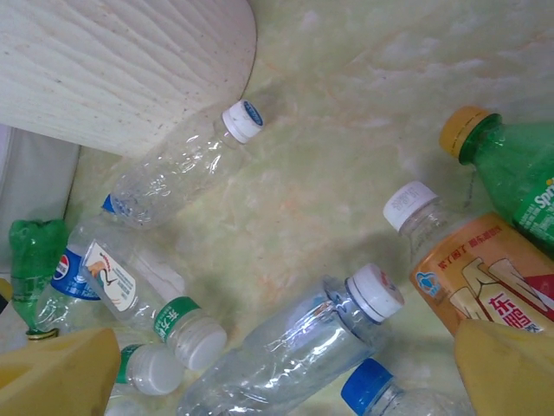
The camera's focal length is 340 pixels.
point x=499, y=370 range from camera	0.07 m
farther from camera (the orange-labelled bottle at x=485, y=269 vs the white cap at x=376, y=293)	the white cap
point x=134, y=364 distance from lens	0.28 m
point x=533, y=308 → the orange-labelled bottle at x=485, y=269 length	0.02 m
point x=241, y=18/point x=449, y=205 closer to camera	point x=449, y=205
